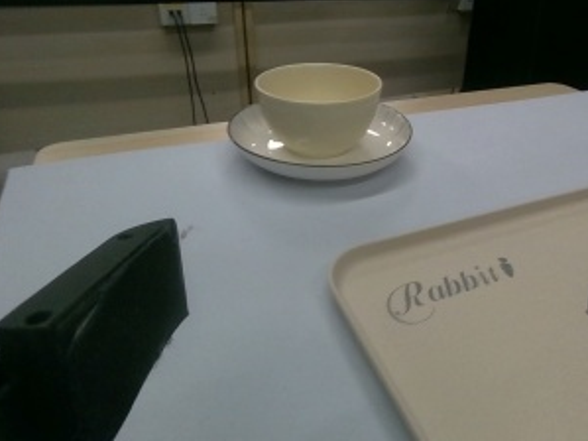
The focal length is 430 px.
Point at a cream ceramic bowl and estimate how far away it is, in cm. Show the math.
Location: (307, 117)
Opposite edges: (262, 110), (374, 110)
Apparent span = 374 - 262 = 112 px
True span ≈ 10.0 cm
Depth = focal length * true span / apparent span = 430 * 10.0 / 112 = 38.4 cm
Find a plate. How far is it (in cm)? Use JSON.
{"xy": [386, 140], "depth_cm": 42.7}
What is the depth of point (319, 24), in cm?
152.5
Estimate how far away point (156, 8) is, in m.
1.265
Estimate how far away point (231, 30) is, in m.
1.398
